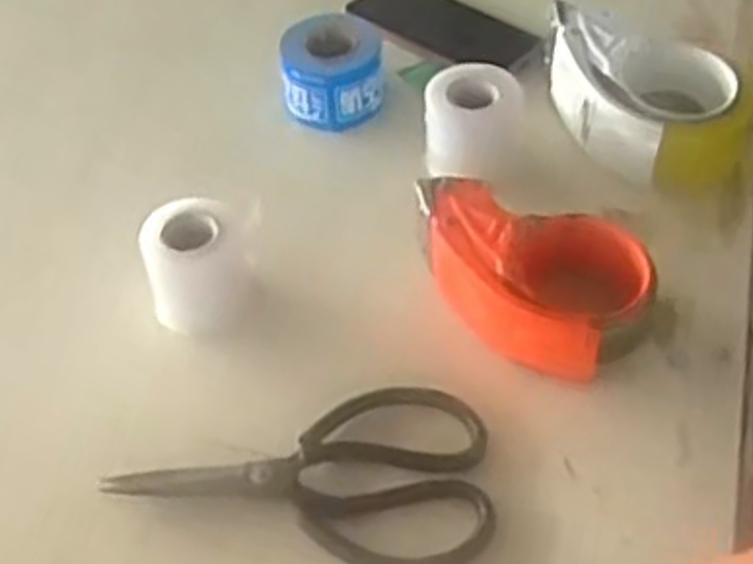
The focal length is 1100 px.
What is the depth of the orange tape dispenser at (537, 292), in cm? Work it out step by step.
Edge pixels: (421, 210), (656, 280)
Actual span: about 15.5 cm
Span in the image = sqrt((656 - 421)^2 + (280 - 210)^2) = 245 px
Distance from the camera = focal length * actual span / span in the image = 1100 * 15.5 / 245 = 69.6 cm
